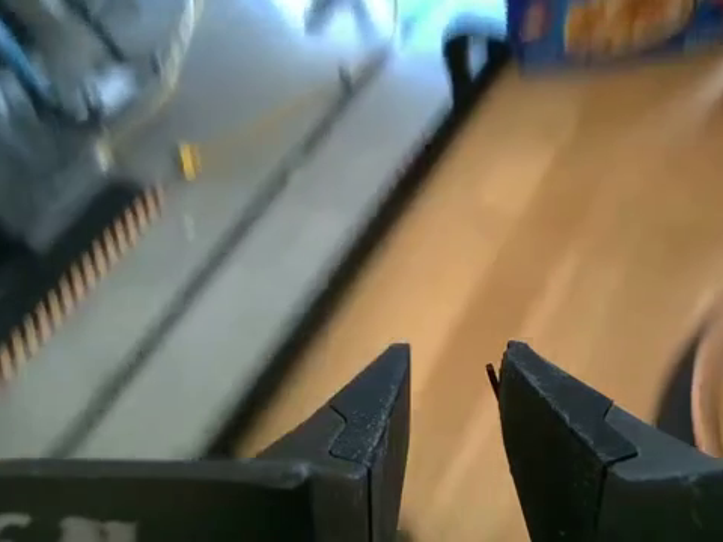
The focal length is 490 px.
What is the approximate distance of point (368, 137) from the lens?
1.892m

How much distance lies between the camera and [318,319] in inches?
15.86

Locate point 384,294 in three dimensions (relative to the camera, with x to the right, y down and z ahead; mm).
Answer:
(20, 19, 402)

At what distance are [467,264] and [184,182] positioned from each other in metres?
2.058

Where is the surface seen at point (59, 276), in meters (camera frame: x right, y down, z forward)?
(-1.286, 0.024, 2.193)

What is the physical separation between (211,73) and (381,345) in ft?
8.938

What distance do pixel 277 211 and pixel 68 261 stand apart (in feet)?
3.459

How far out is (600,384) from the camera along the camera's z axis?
0.295 m

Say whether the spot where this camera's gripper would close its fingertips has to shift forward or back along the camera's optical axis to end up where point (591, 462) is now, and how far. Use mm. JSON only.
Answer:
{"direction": "back", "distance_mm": 49}

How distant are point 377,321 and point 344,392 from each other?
1.021 ft

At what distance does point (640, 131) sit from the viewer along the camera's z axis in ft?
1.275

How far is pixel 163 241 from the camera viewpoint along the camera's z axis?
2.033 meters

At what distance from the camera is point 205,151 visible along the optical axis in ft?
7.535

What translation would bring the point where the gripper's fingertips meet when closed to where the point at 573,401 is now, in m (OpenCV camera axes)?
(0.013, 0.000, -0.035)

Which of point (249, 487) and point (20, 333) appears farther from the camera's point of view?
point (20, 333)

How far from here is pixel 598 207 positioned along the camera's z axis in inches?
14.41

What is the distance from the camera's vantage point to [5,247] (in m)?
2.262

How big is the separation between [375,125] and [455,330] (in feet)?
5.490

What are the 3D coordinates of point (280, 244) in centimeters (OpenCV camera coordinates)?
(-27.8, -9.2, 174.2)

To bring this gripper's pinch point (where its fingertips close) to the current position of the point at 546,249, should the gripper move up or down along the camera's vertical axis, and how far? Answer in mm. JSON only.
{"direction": "up", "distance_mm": 37}

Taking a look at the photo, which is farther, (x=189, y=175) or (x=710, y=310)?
(x=189, y=175)

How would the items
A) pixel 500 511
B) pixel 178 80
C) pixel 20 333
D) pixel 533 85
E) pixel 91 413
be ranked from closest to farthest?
pixel 500 511, pixel 533 85, pixel 91 413, pixel 20 333, pixel 178 80

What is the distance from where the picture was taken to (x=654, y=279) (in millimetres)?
317

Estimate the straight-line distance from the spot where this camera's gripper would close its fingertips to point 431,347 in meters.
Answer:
0.255

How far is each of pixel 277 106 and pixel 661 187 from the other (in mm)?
2130

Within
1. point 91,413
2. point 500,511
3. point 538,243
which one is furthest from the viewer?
point 91,413

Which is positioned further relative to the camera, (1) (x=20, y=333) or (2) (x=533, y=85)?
(1) (x=20, y=333)
